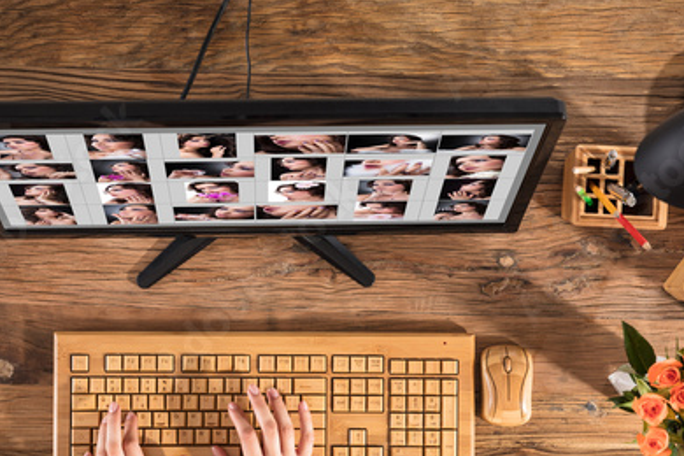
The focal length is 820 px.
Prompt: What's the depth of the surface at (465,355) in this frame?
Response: 33.9in

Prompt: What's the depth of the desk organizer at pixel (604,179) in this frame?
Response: 34.3in

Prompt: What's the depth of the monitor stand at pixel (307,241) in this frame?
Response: 34.4in

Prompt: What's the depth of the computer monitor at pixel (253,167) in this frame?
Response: 28.5in

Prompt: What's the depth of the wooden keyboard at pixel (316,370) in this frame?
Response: 33.8in

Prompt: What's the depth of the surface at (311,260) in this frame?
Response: 35.6in

